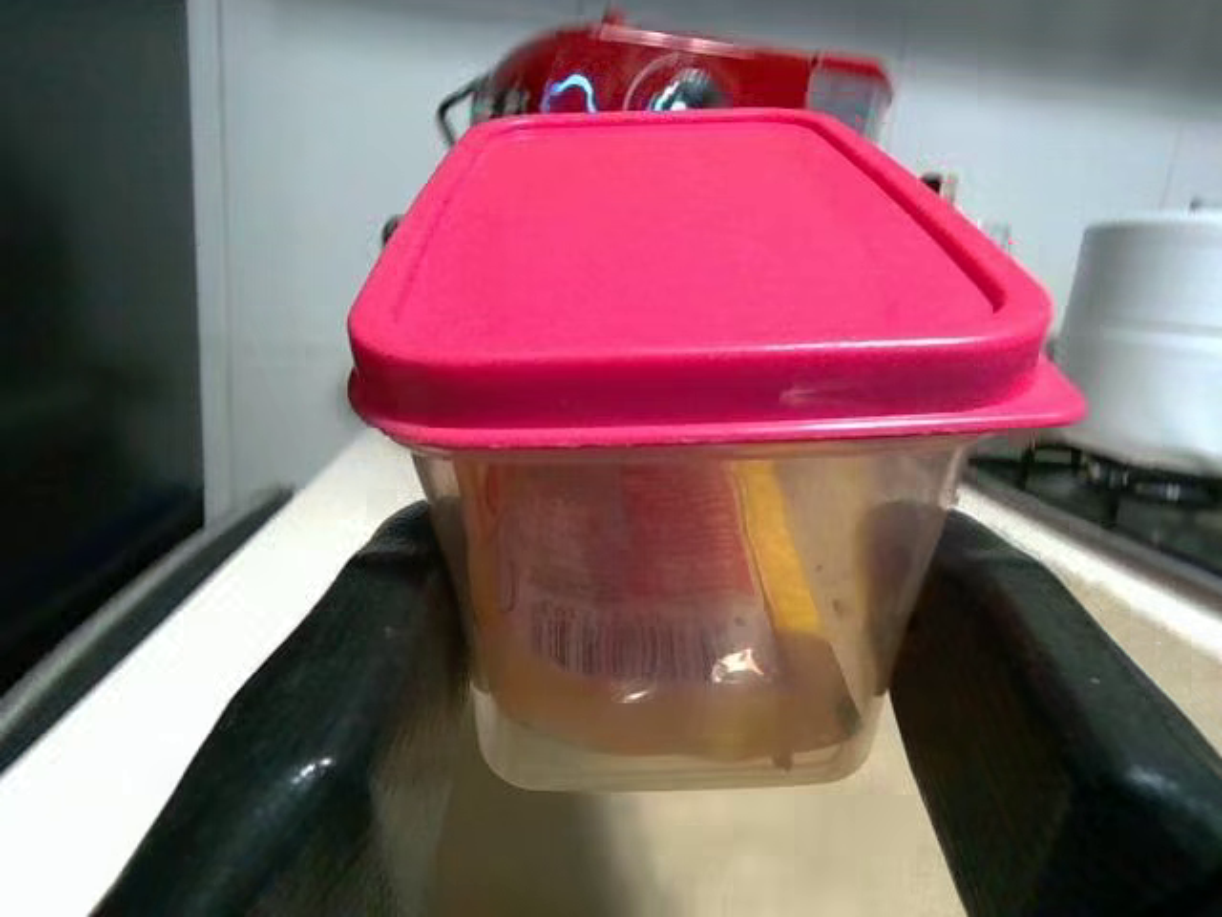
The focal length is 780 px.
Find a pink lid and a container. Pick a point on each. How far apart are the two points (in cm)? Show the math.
Pink lid: at (638, 277), depth ≈ 7.5 cm
Container: at (690, 358), depth ≈ 6.0 cm
Offset in the image plane ≈ 1.0 cm
Depth offset = 7.5 - 6.0 = 1.5 cm
Total distance = √(offset in the image plane² + depth offset²) = √(1.0² + 1.5²) = 1.8 cm
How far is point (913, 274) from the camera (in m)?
0.07
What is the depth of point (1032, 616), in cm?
6.7
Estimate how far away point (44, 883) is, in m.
0.16
